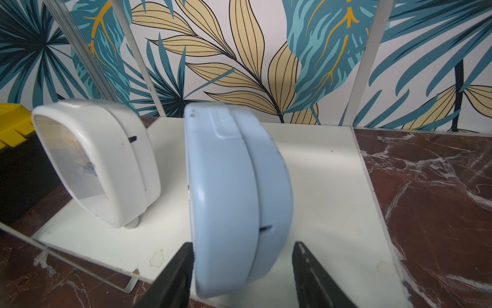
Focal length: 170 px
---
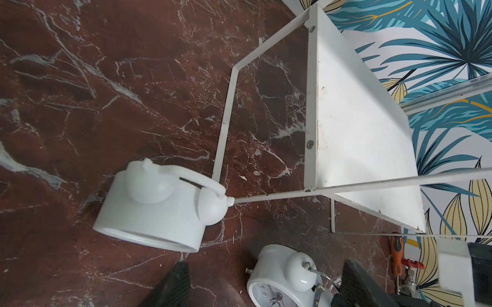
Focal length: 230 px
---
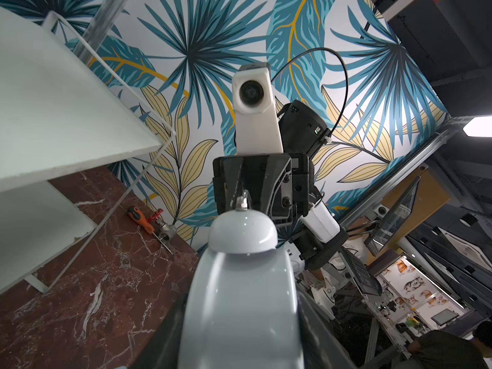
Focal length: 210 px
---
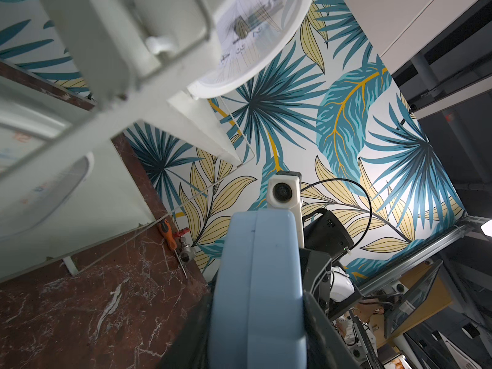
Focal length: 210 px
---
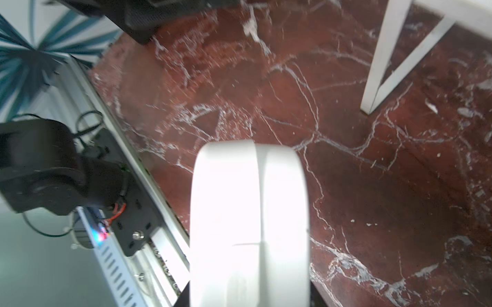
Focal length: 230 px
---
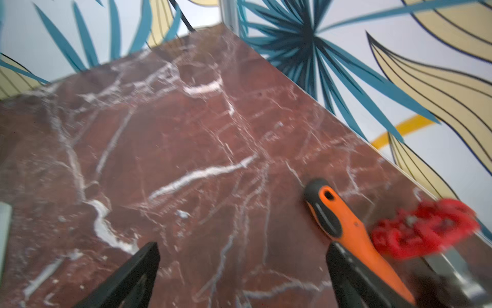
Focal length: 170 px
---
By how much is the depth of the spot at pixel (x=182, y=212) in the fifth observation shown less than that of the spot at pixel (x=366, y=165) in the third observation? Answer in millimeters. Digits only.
428
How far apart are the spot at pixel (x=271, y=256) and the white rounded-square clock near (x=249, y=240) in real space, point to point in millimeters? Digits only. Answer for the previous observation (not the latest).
9
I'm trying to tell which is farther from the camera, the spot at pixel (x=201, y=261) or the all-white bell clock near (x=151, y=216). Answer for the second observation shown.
spot at pixel (x=201, y=261)
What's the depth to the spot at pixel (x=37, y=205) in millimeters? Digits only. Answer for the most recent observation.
201
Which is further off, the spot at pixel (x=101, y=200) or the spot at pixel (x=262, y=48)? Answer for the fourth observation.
spot at pixel (x=101, y=200)
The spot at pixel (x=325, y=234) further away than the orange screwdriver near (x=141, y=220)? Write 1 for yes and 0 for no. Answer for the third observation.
0
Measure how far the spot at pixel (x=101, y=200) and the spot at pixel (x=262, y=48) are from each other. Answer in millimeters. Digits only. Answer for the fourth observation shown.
256
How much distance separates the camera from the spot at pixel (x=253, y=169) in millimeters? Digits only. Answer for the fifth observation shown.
77
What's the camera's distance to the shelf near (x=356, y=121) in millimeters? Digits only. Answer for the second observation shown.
250
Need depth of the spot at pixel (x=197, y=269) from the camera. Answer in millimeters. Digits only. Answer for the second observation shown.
275
